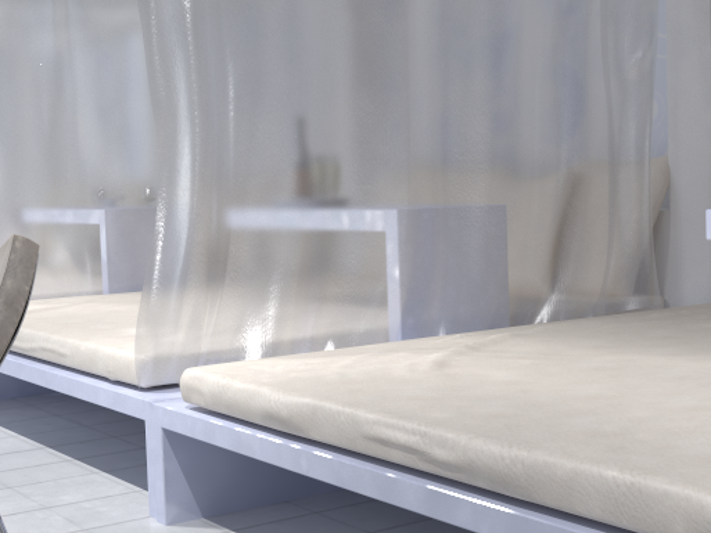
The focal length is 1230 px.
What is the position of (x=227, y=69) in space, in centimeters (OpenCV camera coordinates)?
(-33, -51, 320)

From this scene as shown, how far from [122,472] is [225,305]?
2.48ft

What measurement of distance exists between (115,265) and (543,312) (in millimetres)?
2223

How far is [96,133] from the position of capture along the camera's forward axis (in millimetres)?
5312

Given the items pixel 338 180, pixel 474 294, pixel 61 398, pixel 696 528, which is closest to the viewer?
pixel 696 528

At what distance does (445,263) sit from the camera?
3.64 m

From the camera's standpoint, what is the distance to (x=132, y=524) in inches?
122

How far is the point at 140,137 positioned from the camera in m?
5.41

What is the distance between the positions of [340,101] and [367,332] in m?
0.64

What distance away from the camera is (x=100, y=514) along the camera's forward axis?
3.21 meters

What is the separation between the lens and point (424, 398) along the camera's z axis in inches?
95.5

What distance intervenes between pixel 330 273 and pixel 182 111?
0.61m

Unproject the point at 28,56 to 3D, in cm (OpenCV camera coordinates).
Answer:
(-134, -87, 516)

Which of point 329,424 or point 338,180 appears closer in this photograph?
point 329,424

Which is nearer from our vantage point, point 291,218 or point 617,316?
point 291,218

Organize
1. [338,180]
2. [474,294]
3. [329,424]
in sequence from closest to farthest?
[329,424]
[338,180]
[474,294]

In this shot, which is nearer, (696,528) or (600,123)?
(696,528)

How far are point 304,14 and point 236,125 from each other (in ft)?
1.17

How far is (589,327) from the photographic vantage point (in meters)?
3.41

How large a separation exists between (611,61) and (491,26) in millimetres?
577

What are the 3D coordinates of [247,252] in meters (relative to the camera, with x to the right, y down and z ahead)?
(-0.28, -0.04, 3.25)

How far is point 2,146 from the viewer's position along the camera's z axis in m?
5.09

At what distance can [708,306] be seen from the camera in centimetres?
388
